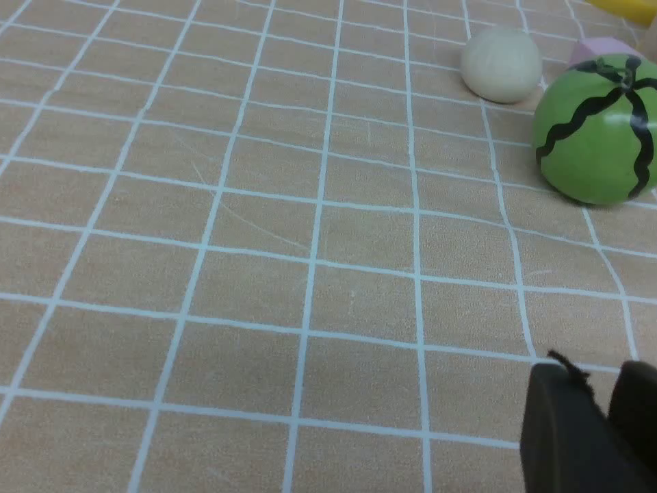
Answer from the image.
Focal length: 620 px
Give the depth of the spot at pixel (163, 129) relative to the camera. Roughly is fine. -> About 32 centimeters.
Give the depth of the spot at pixel (470, 76) relative to the camera. Roughly is fine. -> About 39 centimeters.
Give the depth of the spot at pixel (563, 39) relative to the camera. Roughly is fine. -> About 47 centimeters.
Give the depth of the spot at pixel (8, 302) relative to the camera. Roughly is fine. -> About 24 centimeters.
Give the depth of the spot at pixel (584, 194) relative to the camera. Roughly is fine. -> About 32 centimeters.
Give the depth of the spot at pixel (516, 163) relative to the camera. Roughly is fine. -> About 35 centimeters.
